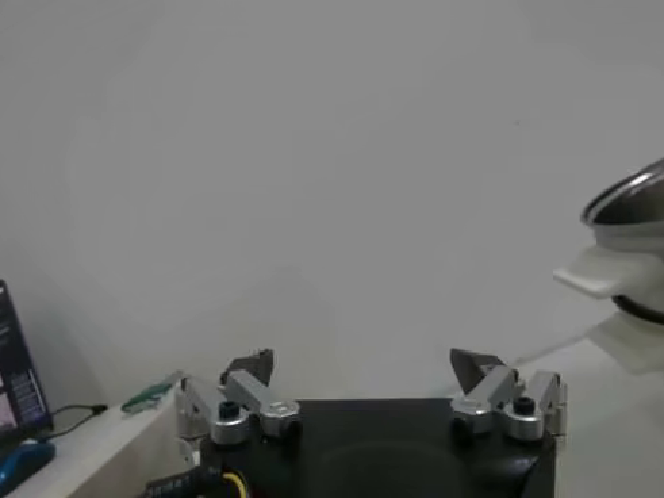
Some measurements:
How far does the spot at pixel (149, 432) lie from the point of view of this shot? About 0.786 m
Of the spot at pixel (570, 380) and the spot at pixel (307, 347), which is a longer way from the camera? The spot at pixel (307, 347)
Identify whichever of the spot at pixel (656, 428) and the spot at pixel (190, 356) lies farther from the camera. The spot at pixel (190, 356)
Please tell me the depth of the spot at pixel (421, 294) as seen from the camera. About 0.671 m
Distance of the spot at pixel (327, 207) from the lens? About 0.678 m
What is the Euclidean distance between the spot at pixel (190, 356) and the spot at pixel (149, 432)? About 0.174 m
